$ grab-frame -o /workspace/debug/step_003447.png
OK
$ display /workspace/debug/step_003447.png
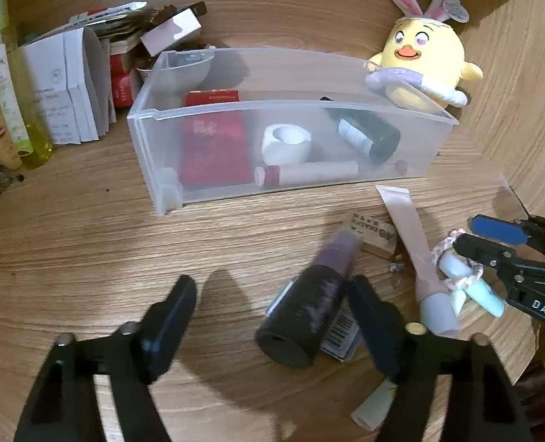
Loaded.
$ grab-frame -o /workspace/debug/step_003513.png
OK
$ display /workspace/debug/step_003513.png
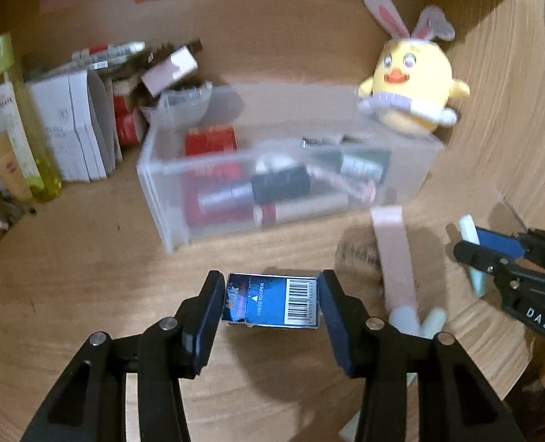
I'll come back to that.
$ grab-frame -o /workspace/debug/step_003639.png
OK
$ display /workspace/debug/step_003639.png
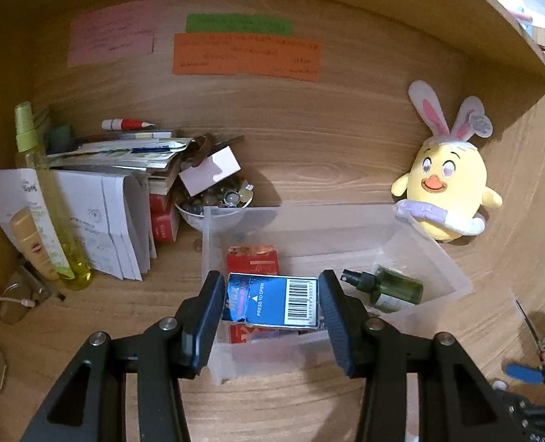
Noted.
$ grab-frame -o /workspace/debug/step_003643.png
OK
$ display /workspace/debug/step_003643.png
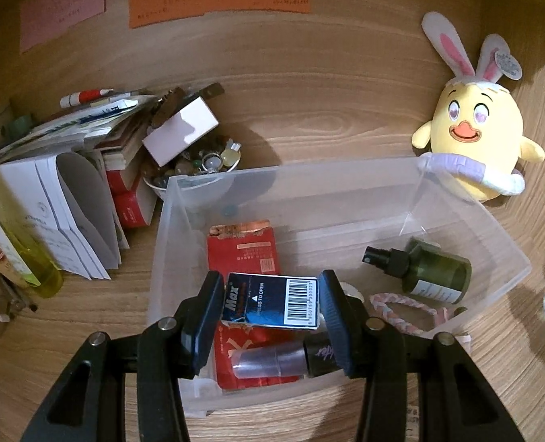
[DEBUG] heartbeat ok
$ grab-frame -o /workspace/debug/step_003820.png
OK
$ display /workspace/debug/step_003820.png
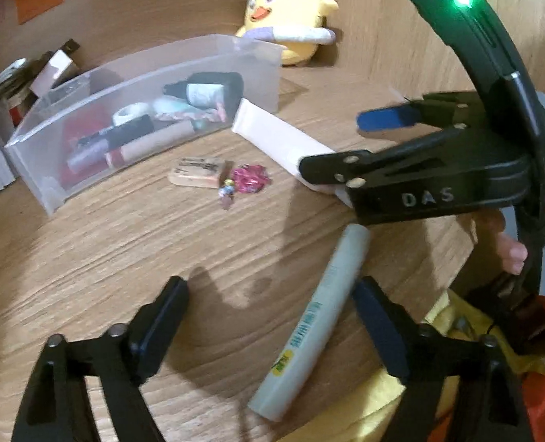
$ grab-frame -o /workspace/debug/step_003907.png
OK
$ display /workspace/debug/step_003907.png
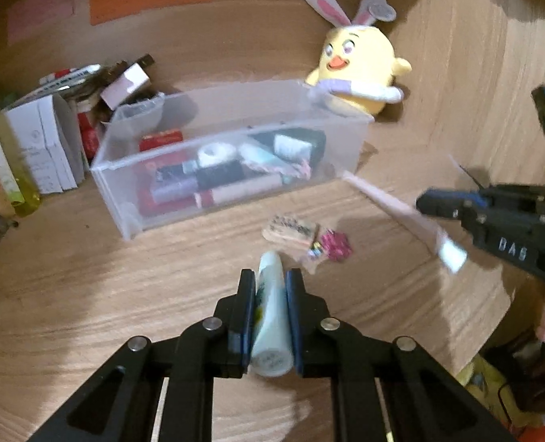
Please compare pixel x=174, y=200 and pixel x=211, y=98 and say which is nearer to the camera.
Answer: In the comparison between pixel x=174, y=200 and pixel x=211, y=98, the closer to the camera is pixel x=174, y=200.
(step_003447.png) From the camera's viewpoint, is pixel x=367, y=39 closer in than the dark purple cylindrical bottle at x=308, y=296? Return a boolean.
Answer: false
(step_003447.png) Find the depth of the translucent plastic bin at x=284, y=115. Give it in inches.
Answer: Relative to the camera, the translucent plastic bin at x=284, y=115 sits at a depth of 5 inches.
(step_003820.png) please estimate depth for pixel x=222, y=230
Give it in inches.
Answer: The scene depth at pixel x=222, y=230 is 6 inches.
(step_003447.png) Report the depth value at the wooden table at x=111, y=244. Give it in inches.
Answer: The wooden table at x=111, y=244 sits 6 inches from the camera.
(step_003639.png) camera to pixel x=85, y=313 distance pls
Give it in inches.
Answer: The picture puts pixel x=85, y=313 at a depth of 8 inches.
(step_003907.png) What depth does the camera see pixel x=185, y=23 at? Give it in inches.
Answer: From where the picture was taken, pixel x=185, y=23 is about 11 inches away.
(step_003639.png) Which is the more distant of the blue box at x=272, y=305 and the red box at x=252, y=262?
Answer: Of the blue box at x=272, y=305 and the red box at x=252, y=262, the one with the larger depth is the red box.
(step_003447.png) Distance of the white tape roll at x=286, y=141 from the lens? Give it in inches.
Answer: Looking through the camera, the white tape roll at x=286, y=141 is about 6 inches away.
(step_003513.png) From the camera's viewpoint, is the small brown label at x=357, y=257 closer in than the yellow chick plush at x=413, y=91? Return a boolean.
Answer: true
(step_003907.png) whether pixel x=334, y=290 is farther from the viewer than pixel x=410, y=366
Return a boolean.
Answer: true
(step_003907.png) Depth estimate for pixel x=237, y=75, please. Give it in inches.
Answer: As far as I can tell, pixel x=237, y=75 is 15 inches from the camera.
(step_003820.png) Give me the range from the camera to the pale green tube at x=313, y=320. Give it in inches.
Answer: The pale green tube at x=313, y=320 is at a depth of 4 inches.
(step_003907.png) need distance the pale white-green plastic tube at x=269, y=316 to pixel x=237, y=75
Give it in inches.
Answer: The Euclidean distance from the pale white-green plastic tube at x=269, y=316 to pixel x=237, y=75 measures 17 inches.
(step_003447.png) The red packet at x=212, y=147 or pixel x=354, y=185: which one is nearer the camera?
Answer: Between pixel x=354, y=185 and the red packet at x=212, y=147, the nearer to the camera turns out to be the red packet at x=212, y=147.
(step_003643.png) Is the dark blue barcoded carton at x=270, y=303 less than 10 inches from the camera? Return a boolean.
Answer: true
